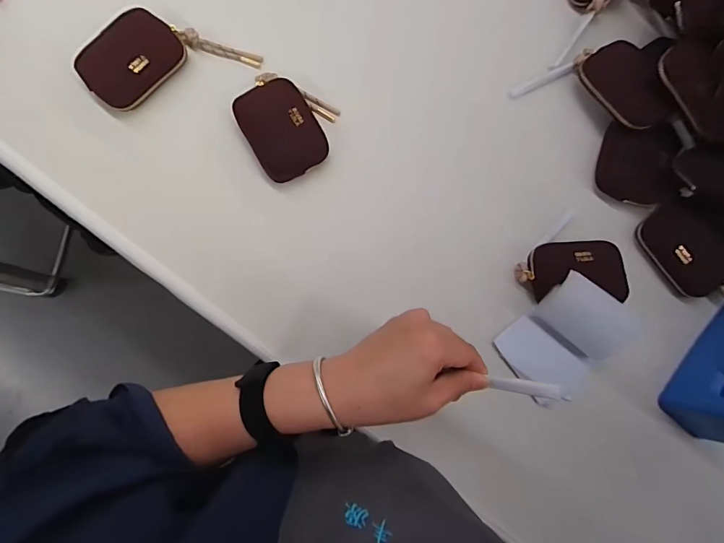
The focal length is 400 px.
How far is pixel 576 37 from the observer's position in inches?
21.07

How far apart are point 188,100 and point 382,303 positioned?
0.34 metres

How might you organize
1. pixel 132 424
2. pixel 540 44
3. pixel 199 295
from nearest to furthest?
pixel 132 424 → pixel 199 295 → pixel 540 44

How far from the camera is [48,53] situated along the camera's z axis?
0.49m

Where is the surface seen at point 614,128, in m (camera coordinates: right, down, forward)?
(0.324, -0.183, 0.515)

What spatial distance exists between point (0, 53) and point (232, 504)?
59.0 centimetres

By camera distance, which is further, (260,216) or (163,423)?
(260,216)

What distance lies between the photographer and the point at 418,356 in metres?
0.28

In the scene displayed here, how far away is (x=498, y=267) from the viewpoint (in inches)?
19.85

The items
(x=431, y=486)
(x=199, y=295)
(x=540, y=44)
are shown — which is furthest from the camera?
(x=540, y=44)

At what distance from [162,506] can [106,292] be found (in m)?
1.21

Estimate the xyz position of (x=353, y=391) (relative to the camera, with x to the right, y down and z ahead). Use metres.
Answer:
(-0.006, 0.084, 0.281)

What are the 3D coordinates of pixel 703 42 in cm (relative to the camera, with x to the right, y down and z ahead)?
(40.6, -27.3, 47.7)

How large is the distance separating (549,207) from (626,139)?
0.425 feet

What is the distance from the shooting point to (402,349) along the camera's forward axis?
279mm

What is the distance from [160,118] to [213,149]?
7.8 cm

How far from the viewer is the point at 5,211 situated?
4.262 feet

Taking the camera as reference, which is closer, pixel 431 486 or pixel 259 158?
pixel 431 486

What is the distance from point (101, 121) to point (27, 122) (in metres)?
0.09

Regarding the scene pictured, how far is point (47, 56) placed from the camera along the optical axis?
1.601 feet

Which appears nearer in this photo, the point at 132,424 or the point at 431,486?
the point at 132,424

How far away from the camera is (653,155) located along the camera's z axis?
490 millimetres

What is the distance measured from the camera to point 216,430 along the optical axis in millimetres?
309
